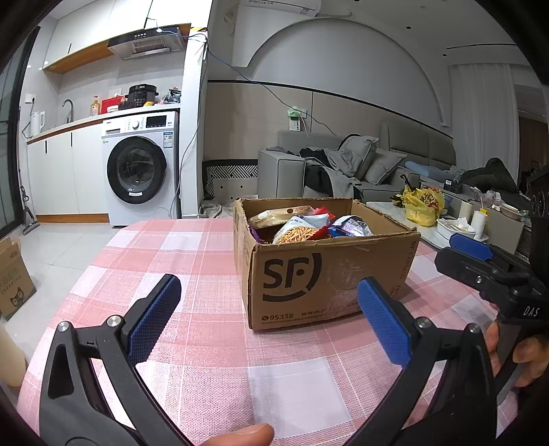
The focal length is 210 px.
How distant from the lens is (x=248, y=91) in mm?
2338

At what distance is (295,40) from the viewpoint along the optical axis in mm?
2181

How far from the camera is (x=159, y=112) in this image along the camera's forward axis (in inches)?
64.10

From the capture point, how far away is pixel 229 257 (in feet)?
1.562

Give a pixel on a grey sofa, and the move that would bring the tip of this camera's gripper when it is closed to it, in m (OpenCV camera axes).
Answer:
[281, 174], offset (0.108, -0.403, 1.673)

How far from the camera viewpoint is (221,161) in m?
2.579

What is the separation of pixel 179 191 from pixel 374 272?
6.719 feet

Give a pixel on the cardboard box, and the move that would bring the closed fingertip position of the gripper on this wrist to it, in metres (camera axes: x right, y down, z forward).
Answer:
(322, 278), offset (0.067, 0.041, 0.123)

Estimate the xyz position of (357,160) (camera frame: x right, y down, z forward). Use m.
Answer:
(0.988, -0.634, 2.169)

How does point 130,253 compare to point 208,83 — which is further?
point 208,83

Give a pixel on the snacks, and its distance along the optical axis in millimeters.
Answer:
[302, 228], 323 millimeters

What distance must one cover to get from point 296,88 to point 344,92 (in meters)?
0.752

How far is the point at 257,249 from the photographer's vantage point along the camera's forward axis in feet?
0.727

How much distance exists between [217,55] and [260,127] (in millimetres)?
1148

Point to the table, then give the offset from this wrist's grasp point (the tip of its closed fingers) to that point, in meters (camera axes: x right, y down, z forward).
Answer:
(206, 343), offset (-0.086, 0.137, 0.115)

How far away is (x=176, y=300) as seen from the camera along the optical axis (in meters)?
0.103

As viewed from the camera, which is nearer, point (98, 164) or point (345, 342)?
point (345, 342)

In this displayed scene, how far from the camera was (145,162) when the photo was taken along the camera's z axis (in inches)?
69.75

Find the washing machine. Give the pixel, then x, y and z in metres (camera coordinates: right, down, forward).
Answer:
(139,168), at (-1.282, -0.487, 1.781)

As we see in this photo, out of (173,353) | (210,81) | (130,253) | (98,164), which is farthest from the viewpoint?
(210,81)

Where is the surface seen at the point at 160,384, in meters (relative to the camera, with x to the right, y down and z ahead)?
(-0.128, 0.196, 0.166)

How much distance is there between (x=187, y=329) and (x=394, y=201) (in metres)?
1.671
